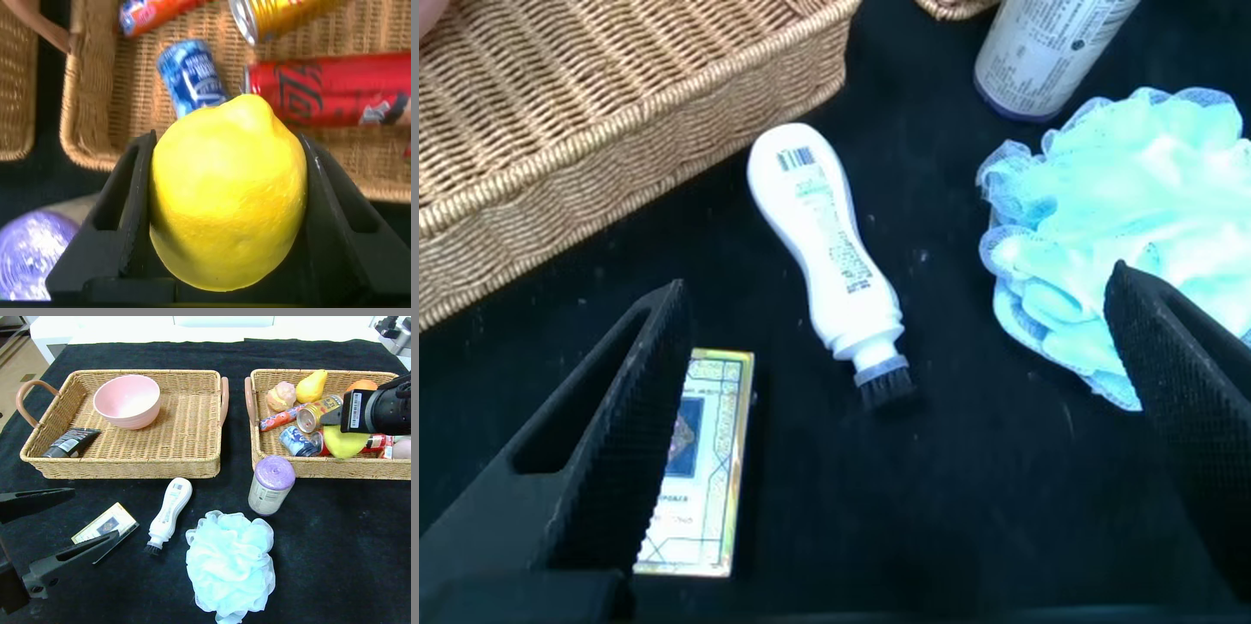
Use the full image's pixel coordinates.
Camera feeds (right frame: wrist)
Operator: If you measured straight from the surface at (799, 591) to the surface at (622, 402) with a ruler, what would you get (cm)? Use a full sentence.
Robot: In the real scene, the surface at (799, 591) and the surface at (622, 402) are separated by 19.3 cm, point to point.
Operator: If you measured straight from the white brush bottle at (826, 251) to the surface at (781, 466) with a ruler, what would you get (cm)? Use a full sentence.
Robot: In the real scene, the white brush bottle at (826, 251) and the surface at (781, 466) are separated by 10.3 cm, point to point.
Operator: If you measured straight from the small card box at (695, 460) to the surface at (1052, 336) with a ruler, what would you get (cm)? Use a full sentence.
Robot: In the real scene, the small card box at (695, 460) and the surface at (1052, 336) are separated by 16.9 cm, point to point.
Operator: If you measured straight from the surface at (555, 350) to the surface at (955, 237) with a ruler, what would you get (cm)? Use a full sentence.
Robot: In the real scene, the surface at (555, 350) and the surface at (955, 237) are separated by 21.6 cm, point to point.
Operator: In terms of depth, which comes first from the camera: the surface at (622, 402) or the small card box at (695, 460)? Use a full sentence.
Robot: Out of the surface at (622, 402) and the small card box at (695, 460), closest to the camera is the surface at (622, 402).
